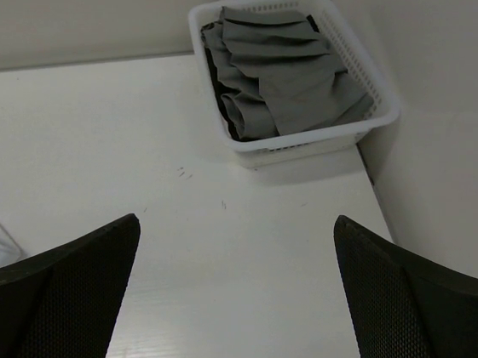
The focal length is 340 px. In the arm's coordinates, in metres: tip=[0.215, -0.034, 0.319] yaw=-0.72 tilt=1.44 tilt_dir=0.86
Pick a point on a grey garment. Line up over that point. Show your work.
Grey garment: pixel (250, 114)
Where the gripper would land: (249, 331)
Offset right in the image ≈ 0.000 m
Offset up in the image ≈ 0.237 m
Image right, in the arm's axes = (cos(yaw), sin(yaw)) = (cos(-0.72), sin(-0.72)) = (0.752, -0.659)
Image up, in the arm's axes = (-sin(yaw), cos(yaw)) = (0.659, 0.752)
Move = offset right · image right + offset up · image up = 0.000 · (0.752, -0.659) + 0.237 · (0.659, 0.752) = (0.156, 0.178) m
Target = tip + move = (0.215, -0.034) + (0.156, 0.178) = (0.371, 0.144) m
Length of the move = √(0.156² + 0.178²) = 0.237 m
Lined up before the move (within 0.02 m)? 0.237 ≥ 0.02, so no
